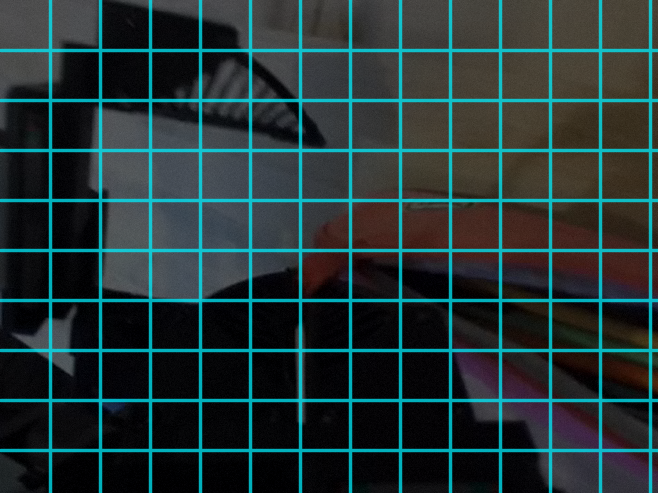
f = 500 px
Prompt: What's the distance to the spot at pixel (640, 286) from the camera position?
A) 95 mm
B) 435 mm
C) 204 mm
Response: C)

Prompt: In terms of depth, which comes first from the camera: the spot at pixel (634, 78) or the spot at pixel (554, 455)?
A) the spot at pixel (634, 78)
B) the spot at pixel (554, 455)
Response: A)

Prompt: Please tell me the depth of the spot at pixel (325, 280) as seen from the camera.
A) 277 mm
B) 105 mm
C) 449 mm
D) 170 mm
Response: D)

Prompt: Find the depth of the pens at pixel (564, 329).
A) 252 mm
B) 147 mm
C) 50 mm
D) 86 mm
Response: A)

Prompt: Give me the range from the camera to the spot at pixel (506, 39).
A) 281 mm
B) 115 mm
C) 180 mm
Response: A)

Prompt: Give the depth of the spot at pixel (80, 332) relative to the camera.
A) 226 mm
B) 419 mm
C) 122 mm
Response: A)

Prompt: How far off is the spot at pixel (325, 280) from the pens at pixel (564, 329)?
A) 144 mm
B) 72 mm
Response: A)

